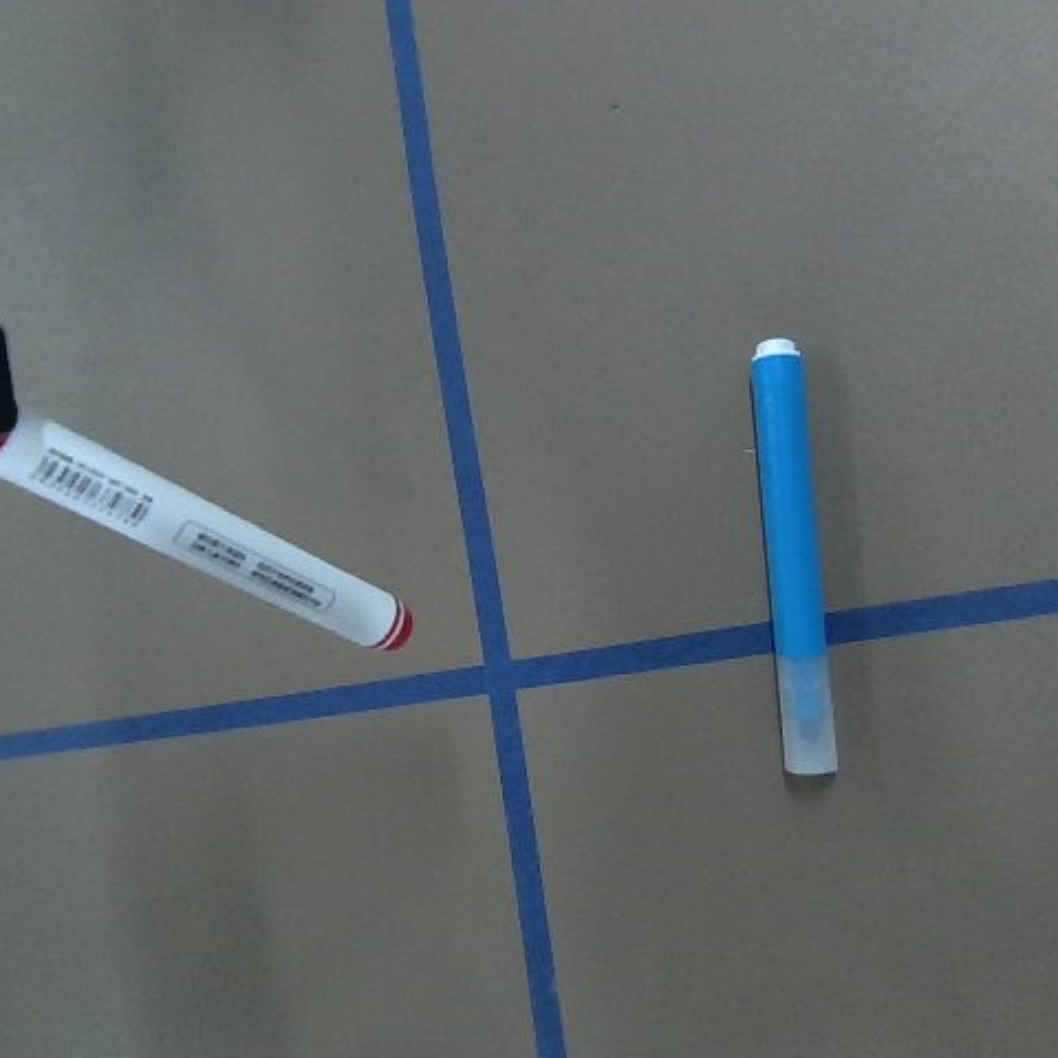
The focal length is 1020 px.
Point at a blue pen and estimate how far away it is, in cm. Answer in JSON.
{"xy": [792, 530], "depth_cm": 31.0}
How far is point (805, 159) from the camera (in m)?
0.328
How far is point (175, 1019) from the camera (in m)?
0.385
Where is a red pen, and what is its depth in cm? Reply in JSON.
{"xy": [206, 541], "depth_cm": 23.1}
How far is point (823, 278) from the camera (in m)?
0.324
